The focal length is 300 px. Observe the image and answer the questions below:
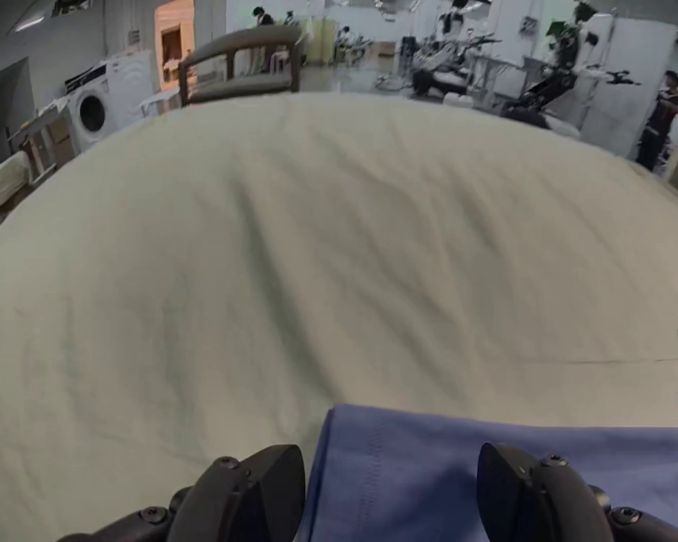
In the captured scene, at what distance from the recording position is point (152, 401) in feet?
0.41

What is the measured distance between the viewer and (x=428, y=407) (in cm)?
12.0

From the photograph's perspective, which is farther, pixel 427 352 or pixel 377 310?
pixel 377 310

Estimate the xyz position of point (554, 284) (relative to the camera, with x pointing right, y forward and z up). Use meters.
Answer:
(0.161, 0.182, -0.005)

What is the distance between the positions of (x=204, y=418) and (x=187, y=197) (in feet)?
0.75

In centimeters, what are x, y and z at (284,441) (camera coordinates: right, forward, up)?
(-2.6, 11.1, -7.1)

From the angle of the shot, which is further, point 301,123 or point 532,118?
point 532,118

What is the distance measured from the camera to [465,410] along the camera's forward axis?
117 mm

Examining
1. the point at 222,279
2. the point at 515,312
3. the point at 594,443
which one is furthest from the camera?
the point at 222,279

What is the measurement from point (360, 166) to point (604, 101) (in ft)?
11.46

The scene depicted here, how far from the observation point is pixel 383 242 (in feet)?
0.69

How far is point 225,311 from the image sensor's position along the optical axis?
16.6cm

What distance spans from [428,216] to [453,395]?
159mm

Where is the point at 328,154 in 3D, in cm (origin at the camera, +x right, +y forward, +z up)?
(-1.6, 34.3, 14.1)

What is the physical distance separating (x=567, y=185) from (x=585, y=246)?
0.18 meters

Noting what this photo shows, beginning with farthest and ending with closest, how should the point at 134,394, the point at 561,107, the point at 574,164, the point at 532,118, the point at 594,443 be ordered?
1. the point at 561,107
2. the point at 532,118
3. the point at 574,164
4. the point at 134,394
5. the point at 594,443

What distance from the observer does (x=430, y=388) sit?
0.418 ft

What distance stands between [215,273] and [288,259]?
5.1 cm

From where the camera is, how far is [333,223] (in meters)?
0.23

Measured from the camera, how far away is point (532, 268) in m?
0.19

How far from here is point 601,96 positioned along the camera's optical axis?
190.8 centimetres

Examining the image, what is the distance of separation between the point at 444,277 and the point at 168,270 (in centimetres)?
19.4
